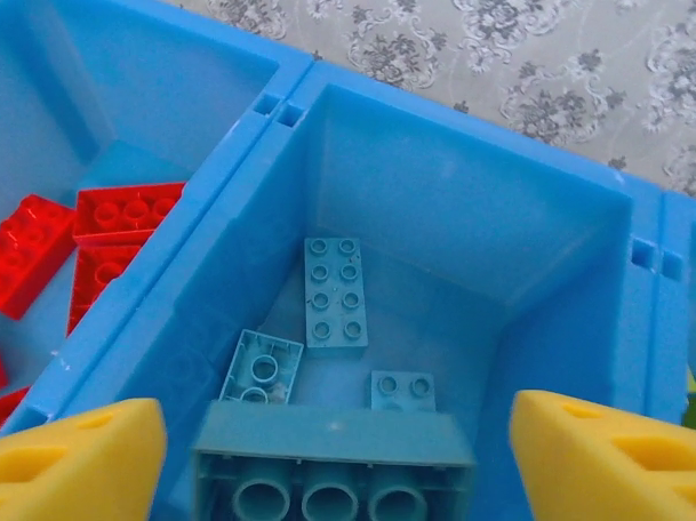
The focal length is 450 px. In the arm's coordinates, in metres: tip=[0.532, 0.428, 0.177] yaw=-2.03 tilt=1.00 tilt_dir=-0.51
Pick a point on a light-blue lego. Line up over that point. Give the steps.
Light-blue lego: pixel (336, 333)
Spot straight below the gripper: (334, 424)
Offset right in the picture ≈ 0.010 m
Offset up in the picture ≈ 0.065 m
Picture right, in the arm's axes = (cos(yaw), sin(yaw)) = (cos(-2.03), sin(-2.03)) = (-0.443, -0.896)
Picture up, in the arm's axes = (-sin(yaw), cos(yaw)) = (0.896, -0.443)
Move = offset right × picture right + offset up × picture up = 0.010 × (-0.443, -0.896) + 0.065 × (0.896, -0.443) = (0.054, -0.038) m
Goal = tip + move = (0.532, 0.428) + (0.054, -0.038) = (0.586, 0.390) m
Length of the move = √(0.054² + (-0.038)²) = 0.066 m
Lined up before moving (within 0.02 m)? 0.066 ≥ 0.02, so no
